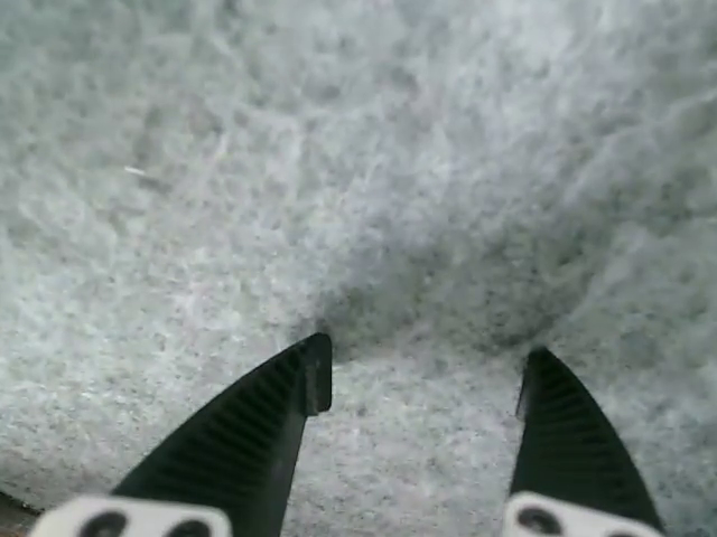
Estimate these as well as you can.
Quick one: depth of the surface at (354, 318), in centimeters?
10.1 centimeters
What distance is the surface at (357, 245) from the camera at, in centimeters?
8.8 centimeters
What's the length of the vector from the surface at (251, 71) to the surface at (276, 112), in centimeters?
0.6 centimeters
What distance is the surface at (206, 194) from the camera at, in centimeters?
8.5 centimeters
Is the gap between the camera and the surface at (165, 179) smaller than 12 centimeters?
yes
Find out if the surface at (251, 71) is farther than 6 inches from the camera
no
